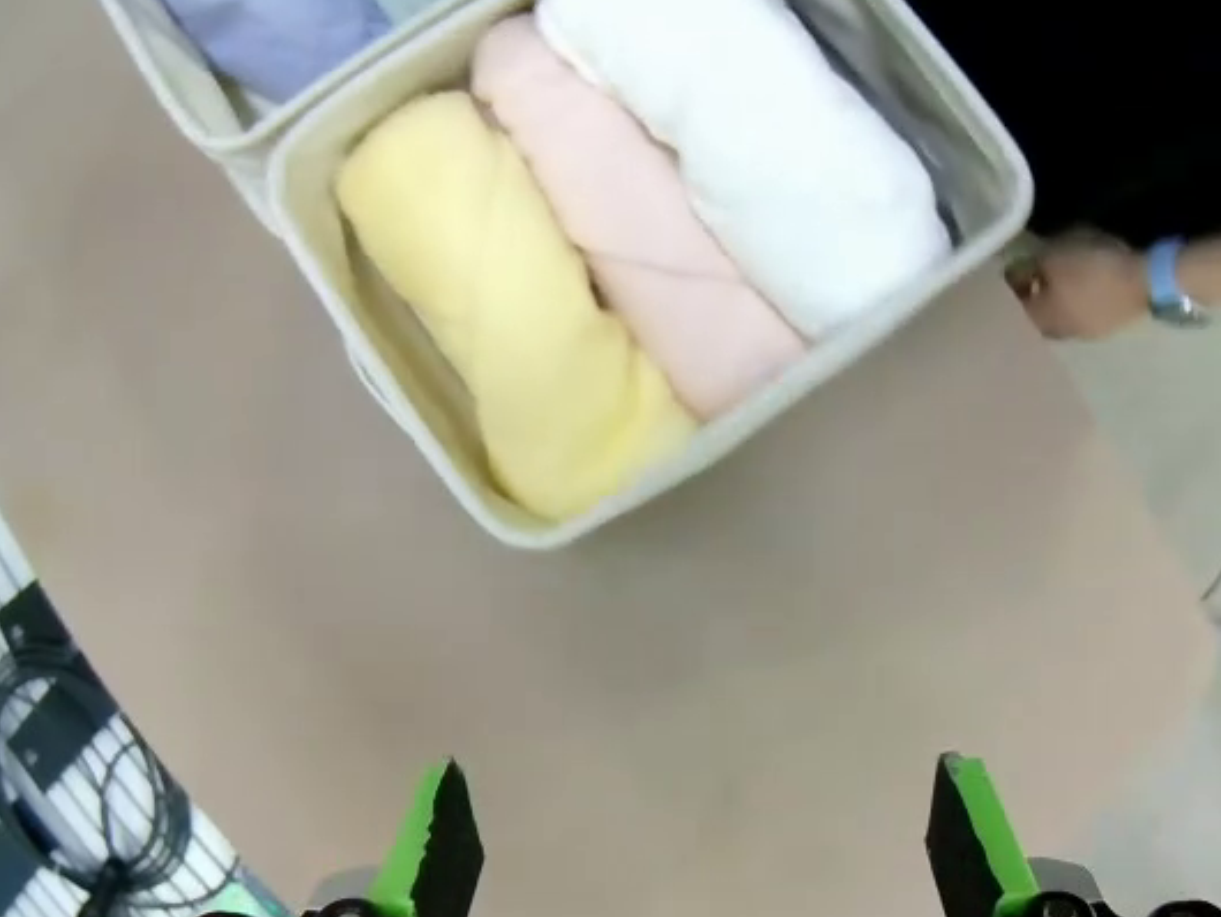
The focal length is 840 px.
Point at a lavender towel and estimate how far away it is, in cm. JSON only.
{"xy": [277, 24], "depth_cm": 33.7}
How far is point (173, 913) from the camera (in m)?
0.57
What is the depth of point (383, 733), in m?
0.45
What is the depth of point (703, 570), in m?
0.47
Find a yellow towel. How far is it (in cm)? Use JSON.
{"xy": [445, 208], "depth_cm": 35.7}
